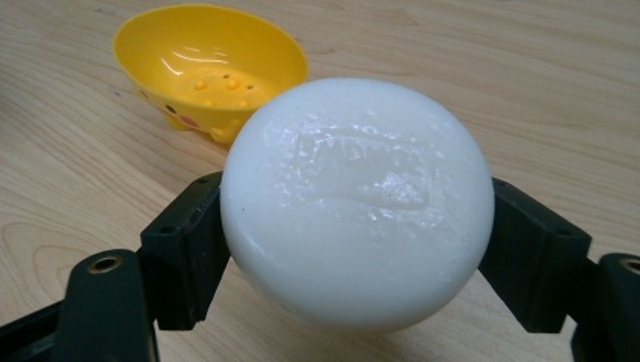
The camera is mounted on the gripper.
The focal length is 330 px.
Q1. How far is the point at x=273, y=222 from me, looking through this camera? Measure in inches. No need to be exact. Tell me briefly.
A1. The camera is separated from the point at x=273, y=222 by 3 inches.

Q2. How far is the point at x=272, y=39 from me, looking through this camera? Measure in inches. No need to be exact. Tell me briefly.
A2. The camera is separated from the point at x=272, y=39 by 7 inches.

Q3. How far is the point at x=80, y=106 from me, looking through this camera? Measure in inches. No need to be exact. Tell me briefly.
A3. The camera is separated from the point at x=80, y=106 by 9 inches.

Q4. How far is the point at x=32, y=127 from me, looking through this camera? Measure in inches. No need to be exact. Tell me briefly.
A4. The camera is separated from the point at x=32, y=127 by 9 inches.

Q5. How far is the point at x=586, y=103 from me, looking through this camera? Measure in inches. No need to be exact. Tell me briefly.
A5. The camera is separated from the point at x=586, y=103 by 8 inches.

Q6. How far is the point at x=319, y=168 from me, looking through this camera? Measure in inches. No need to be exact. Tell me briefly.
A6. The camera is separated from the point at x=319, y=168 by 3 inches.

